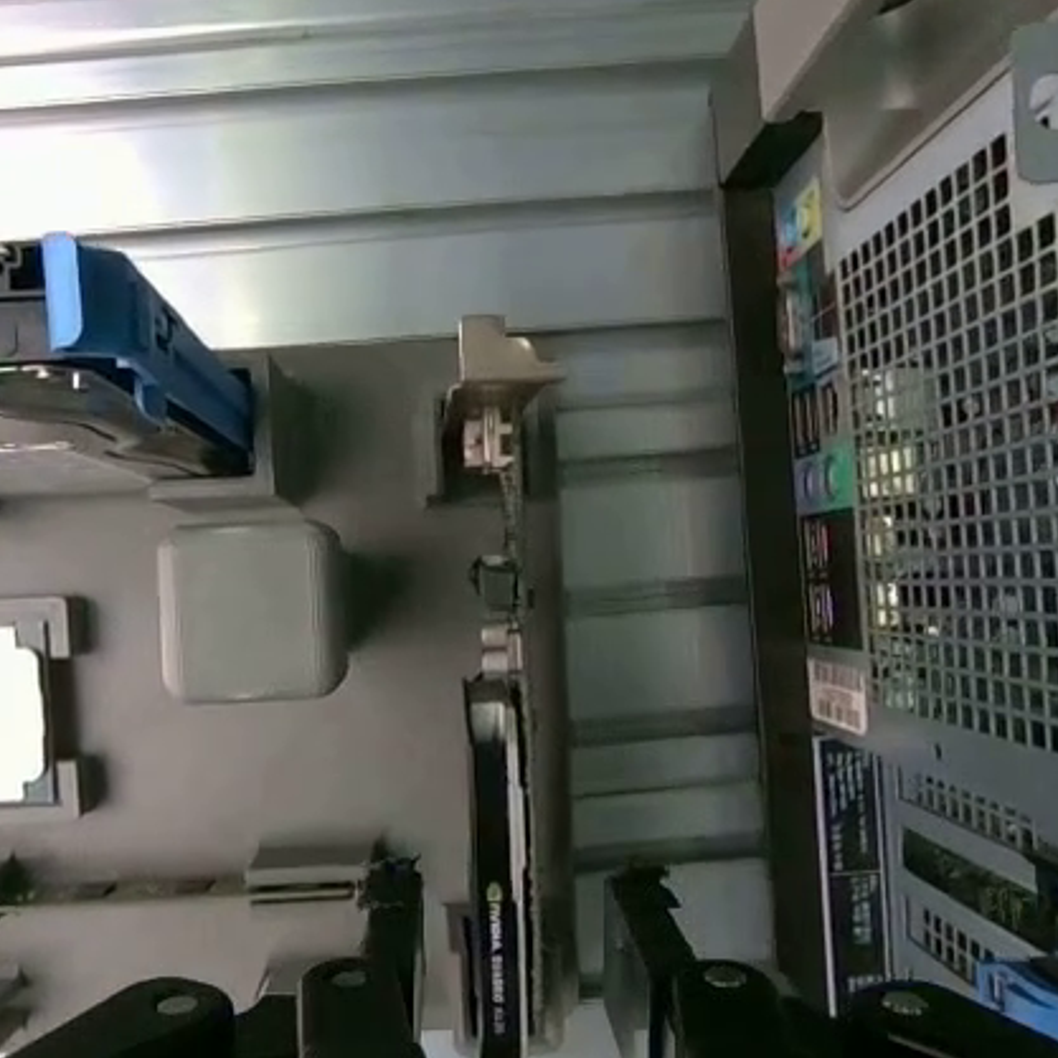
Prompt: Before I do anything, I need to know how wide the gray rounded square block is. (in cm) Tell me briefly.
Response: roughly 2.9cm

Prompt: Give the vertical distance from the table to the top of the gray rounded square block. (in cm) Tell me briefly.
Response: It reaches 14.2cm.

